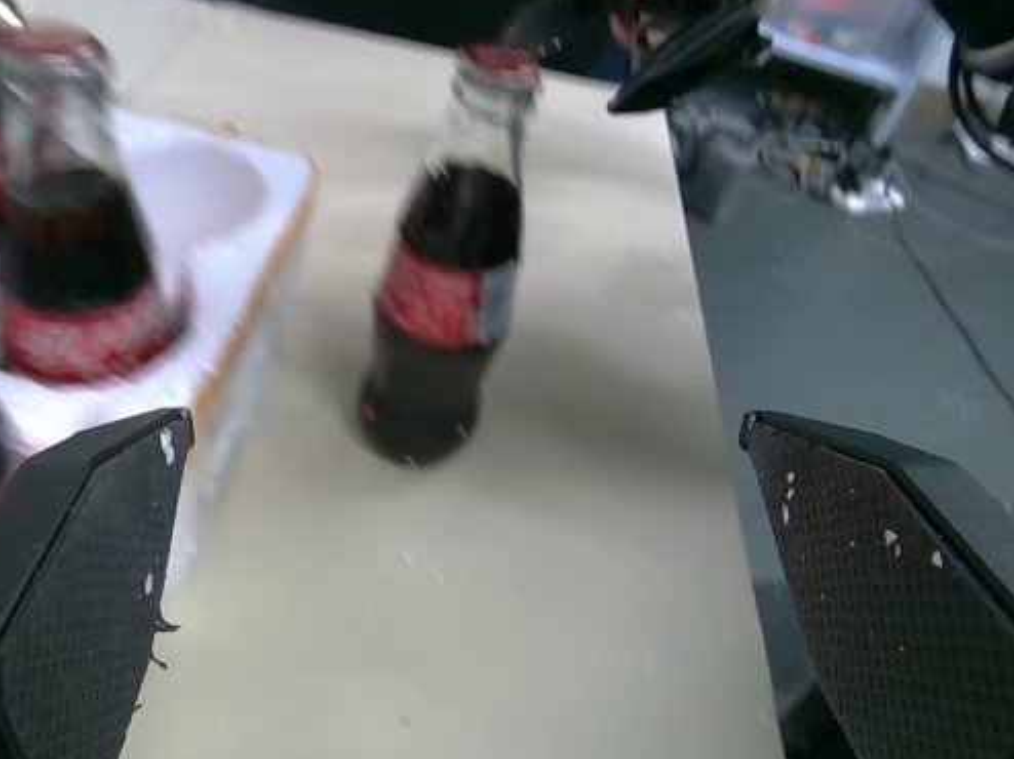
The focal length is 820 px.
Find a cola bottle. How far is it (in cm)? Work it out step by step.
Position in the image: (450, 269)
Edge pixels: (396, 246), (517, 265)
Size in the image = sqrt((517 - 396)^2 + (265 - 246)^2) = 122 px
Physical size ≈ 4.5 cm
Distance = focal length * physical size / size in the image = 820 * 4.5 / 122 = 30.2 cm
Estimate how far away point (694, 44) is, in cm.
33.9
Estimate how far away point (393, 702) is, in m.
0.271
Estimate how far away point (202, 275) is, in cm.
26.8
